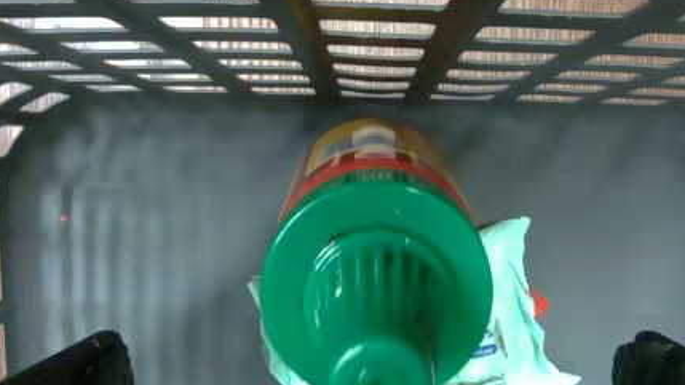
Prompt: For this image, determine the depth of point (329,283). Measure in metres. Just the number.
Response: 0.081

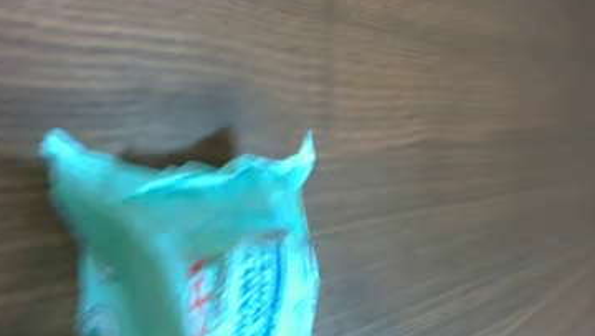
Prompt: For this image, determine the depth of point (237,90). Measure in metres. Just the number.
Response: 0.161

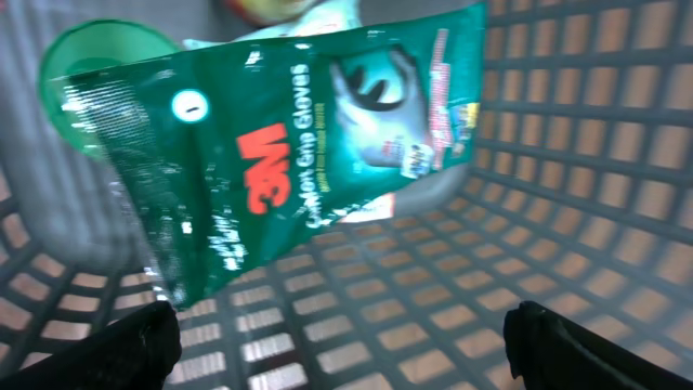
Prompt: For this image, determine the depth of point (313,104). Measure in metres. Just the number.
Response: 0.212

